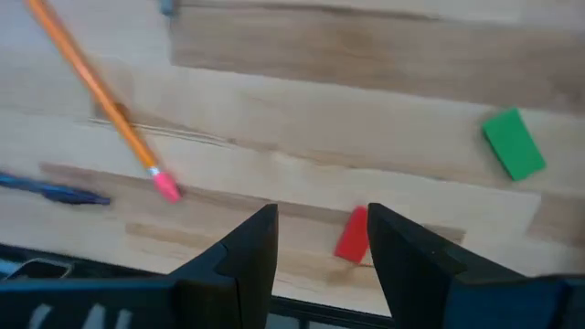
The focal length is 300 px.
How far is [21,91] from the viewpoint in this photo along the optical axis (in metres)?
0.218

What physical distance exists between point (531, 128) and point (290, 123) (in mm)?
151

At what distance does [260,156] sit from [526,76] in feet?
0.560

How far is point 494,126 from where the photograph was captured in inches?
7.12

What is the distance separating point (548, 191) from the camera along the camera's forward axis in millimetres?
195

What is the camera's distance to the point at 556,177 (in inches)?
7.51

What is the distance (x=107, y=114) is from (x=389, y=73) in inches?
7.87

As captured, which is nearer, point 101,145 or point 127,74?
point 127,74

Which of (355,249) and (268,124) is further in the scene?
(355,249)

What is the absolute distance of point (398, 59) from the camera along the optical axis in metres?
0.177

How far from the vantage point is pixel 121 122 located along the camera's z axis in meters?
0.213

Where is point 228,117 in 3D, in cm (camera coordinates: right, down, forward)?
(-4.8, -3.3, 20.4)

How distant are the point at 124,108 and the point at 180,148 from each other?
0.048 metres

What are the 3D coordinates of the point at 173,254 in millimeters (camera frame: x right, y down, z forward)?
(-109, 77, 257)

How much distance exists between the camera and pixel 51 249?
10.83 inches

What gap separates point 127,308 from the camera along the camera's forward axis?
3.6 cm

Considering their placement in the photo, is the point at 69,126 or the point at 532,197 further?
the point at 69,126
